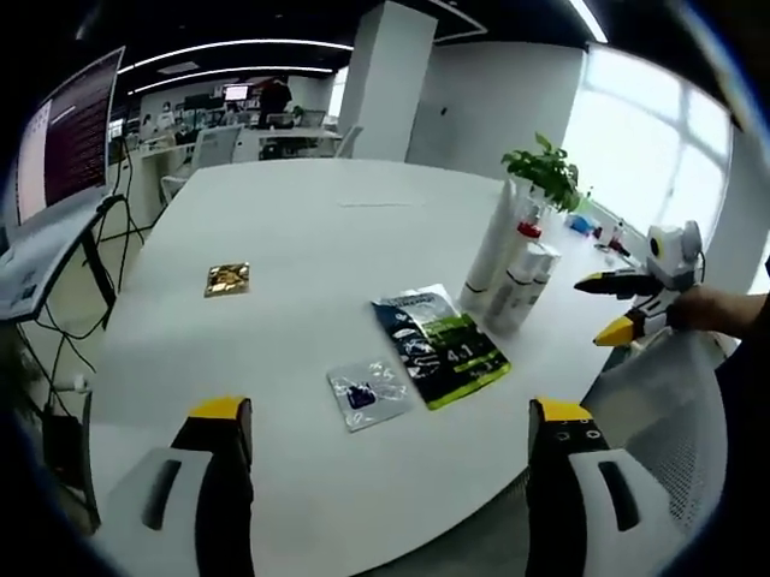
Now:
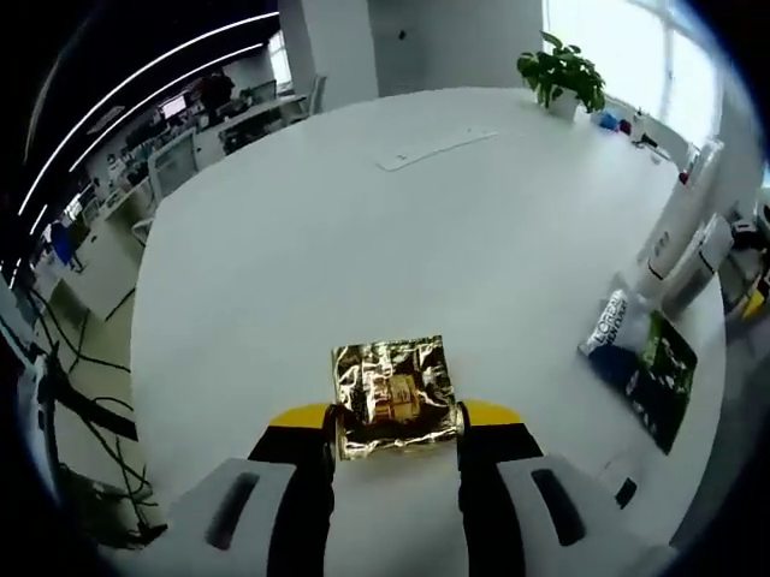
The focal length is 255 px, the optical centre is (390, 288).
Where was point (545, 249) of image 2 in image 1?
[393, 261]
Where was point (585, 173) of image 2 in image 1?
hidden
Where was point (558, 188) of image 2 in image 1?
[447, 241]
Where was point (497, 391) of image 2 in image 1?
[309, 295]
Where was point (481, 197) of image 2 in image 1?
[379, 231]
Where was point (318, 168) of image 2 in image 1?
[303, 192]
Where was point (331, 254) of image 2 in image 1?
[279, 230]
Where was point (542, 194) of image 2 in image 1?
[426, 240]
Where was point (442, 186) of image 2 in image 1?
[361, 221]
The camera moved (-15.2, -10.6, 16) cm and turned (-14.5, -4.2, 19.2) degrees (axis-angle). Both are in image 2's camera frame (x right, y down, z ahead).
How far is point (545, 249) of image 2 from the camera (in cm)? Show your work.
Same point in image 1: (393, 261)
Lens distortion: too large to triangulate
Estimated depth ≈ 21.9 cm
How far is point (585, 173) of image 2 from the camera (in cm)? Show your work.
Same point in image 1: hidden, so can't triangulate
Estimated depth ≈ 32.6 cm
